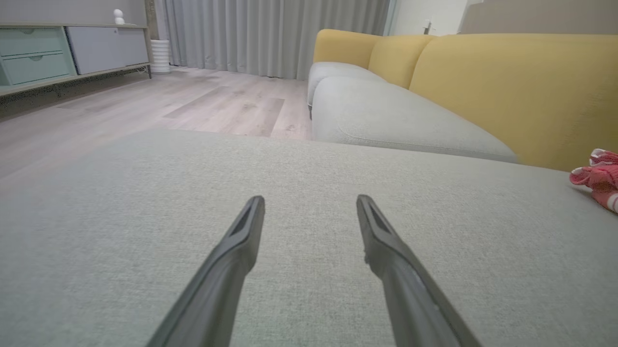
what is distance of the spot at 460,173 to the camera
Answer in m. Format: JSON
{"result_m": 0.371}
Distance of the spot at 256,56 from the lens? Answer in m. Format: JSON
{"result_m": 3.327}
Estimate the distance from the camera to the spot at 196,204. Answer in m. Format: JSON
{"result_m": 0.244}
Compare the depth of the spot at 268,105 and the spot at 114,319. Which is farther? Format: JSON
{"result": "spot at 268,105"}
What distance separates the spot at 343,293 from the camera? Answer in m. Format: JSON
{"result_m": 0.180}
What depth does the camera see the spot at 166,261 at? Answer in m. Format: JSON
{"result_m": 0.187}
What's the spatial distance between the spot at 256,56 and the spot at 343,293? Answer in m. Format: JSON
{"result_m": 3.759}
